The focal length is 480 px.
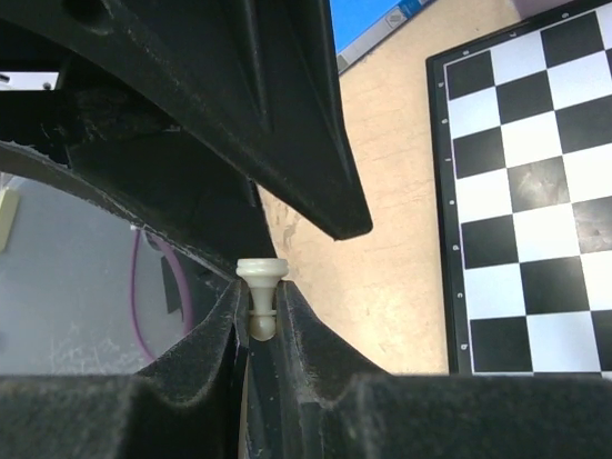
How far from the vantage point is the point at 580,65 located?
313mm

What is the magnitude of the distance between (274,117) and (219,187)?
52 mm

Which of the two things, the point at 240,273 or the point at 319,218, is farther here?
the point at 240,273

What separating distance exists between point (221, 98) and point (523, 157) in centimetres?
26.1

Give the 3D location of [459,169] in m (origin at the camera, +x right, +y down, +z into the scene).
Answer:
(0.103, -0.041, 0.337)

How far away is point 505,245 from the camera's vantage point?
0.994 ft

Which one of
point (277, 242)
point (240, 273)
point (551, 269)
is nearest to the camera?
point (240, 273)

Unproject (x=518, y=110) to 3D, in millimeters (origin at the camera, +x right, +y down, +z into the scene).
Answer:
(137, -77, 326)

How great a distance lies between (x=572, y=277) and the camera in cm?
27.8

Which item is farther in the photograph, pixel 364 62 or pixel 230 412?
pixel 364 62

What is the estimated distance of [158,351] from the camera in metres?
0.461

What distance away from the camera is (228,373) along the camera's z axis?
83mm

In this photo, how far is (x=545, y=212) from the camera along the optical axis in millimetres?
297

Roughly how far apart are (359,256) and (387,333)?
0.064m

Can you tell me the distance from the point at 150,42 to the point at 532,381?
8.9cm

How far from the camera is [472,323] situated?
0.982 feet

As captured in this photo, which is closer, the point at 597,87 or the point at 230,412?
the point at 230,412

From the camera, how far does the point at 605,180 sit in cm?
28.4

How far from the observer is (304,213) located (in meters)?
0.119

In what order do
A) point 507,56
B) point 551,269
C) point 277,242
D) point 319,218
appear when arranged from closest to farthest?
1. point 319,218
2. point 551,269
3. point 507,56
4. point 277,242

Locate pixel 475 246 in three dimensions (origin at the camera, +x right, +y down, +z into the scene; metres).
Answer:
(0.106, 0.011, 0.313)

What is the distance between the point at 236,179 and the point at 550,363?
0.685 feet

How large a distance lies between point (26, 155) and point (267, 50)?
0.075m
